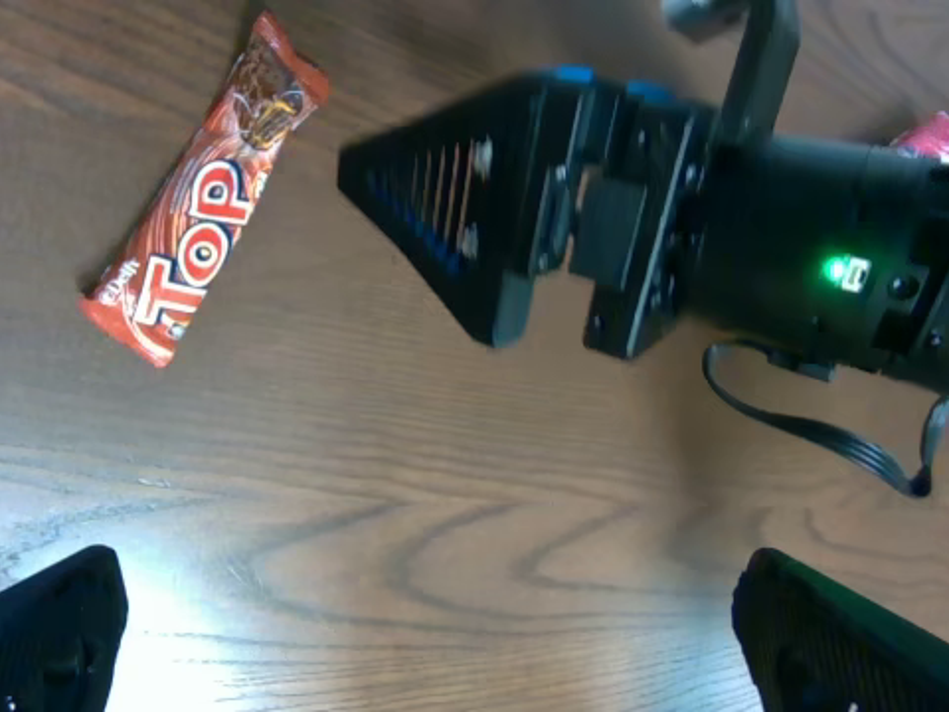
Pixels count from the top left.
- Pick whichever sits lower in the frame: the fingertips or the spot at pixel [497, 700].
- The spot at pixel [497, 700]
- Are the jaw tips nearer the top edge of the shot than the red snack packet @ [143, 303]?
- No
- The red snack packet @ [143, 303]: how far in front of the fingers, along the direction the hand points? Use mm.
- 210 mm
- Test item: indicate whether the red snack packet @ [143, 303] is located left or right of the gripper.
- Left
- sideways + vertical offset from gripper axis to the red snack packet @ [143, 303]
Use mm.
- 134 mm left, 38 mm down
